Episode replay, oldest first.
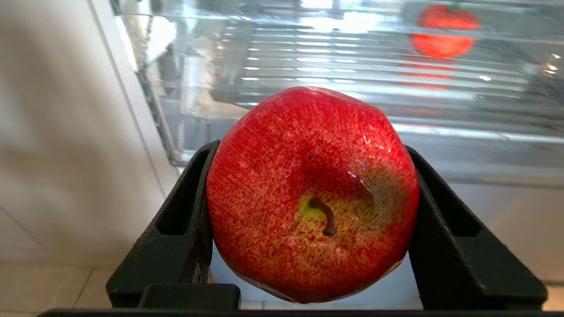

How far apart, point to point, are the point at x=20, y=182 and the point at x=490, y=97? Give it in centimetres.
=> 95.2cm
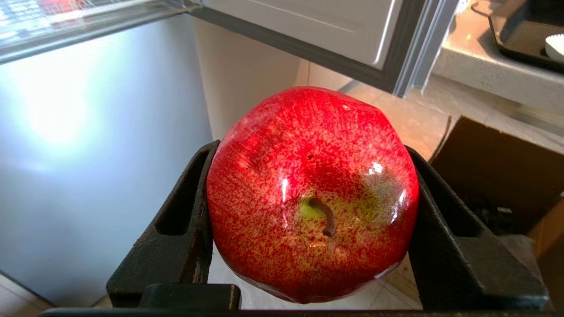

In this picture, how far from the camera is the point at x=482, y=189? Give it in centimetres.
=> 103.9cm
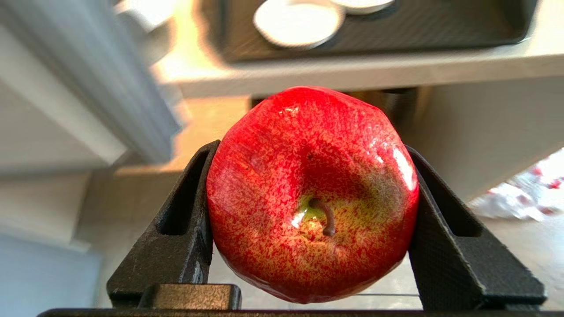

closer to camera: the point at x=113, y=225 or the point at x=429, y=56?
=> The point at x=429, y=56
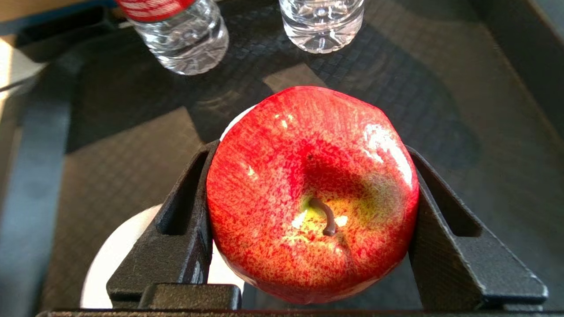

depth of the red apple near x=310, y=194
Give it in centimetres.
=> 8.9cm
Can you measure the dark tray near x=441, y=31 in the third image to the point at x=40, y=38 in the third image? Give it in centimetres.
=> 41.2cm
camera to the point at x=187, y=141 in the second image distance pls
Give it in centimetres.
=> 84.4cm
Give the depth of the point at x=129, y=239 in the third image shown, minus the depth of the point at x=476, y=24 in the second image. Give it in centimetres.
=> 61.3cm
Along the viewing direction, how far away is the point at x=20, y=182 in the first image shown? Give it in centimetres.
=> 64.1cm
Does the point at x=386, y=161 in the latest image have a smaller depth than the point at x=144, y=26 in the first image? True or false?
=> True
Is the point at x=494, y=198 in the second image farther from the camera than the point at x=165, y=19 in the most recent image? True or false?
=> True
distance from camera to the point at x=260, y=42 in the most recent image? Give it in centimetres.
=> 25.8cm
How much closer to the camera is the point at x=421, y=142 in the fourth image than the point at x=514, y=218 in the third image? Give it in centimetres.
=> 83.2cm
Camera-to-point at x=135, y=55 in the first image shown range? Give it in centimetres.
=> 41.8cm
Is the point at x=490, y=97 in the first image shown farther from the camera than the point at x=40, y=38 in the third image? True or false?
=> True
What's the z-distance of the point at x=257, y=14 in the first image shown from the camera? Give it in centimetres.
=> 37.9cm
